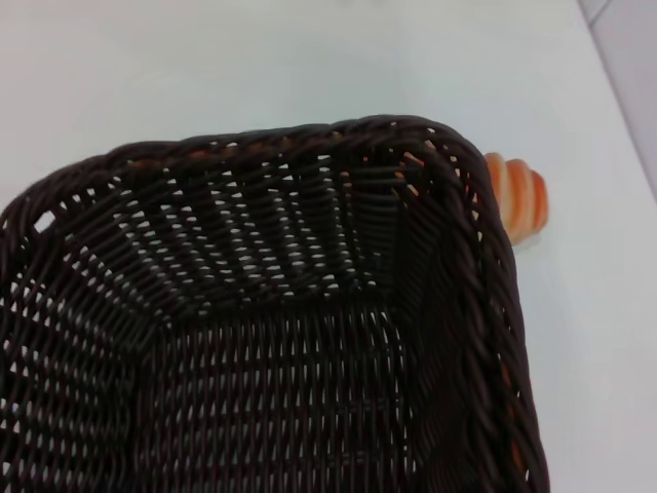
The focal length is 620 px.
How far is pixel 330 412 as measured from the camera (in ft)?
1.130

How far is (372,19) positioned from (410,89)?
0.257 ft

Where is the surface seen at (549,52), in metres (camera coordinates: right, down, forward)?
(0.193, -0.176, 0.565)

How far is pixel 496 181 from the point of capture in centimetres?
40.7

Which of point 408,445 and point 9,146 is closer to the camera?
point 408,445

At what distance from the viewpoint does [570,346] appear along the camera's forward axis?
41.8 cm

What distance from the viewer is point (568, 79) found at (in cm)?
55.3

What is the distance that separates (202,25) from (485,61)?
0.237 metres

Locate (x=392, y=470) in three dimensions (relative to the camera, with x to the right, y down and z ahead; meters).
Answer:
(0.030, 0.118, 0.330)

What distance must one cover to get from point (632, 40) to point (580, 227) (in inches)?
7.24

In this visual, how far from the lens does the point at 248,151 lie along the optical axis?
278mm

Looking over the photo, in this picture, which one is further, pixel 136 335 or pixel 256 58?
pixel 256 58

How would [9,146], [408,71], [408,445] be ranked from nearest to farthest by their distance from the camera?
[408,445] < [9,146] < [408,71]

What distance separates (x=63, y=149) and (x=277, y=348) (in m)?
0.203

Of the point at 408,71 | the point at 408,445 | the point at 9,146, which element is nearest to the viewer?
the point at 408,445

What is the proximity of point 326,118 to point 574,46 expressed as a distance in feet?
0.880

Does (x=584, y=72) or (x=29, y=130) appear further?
(x=584, y=72)

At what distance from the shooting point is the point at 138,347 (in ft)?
1.173

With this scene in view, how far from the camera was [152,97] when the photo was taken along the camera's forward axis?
455 millimetres

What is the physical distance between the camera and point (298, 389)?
0.351 metres

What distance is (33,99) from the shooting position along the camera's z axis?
1.428ft

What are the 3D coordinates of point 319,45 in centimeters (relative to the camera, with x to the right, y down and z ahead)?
(-1.3, -16.3, 50.4)

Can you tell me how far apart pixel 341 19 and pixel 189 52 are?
131 mm
